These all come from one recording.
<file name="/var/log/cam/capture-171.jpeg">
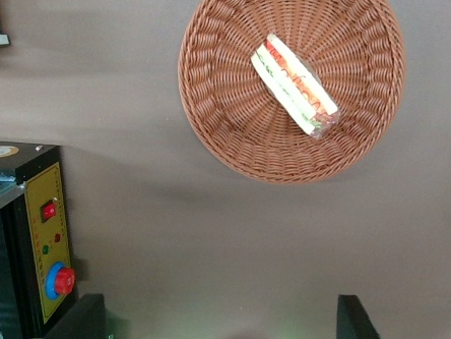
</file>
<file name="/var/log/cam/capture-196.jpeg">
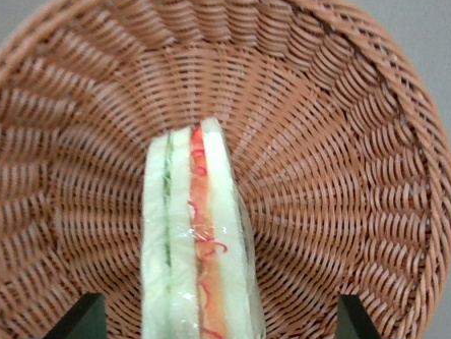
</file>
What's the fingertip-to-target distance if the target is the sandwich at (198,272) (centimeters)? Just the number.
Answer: 2.3
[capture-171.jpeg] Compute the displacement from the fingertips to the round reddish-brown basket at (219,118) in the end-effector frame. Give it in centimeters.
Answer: 3.4 left; 6.4 up; 42.5 forward
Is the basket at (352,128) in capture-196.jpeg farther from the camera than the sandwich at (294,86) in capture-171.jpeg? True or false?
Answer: false
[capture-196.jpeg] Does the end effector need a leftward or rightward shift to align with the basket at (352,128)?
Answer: right
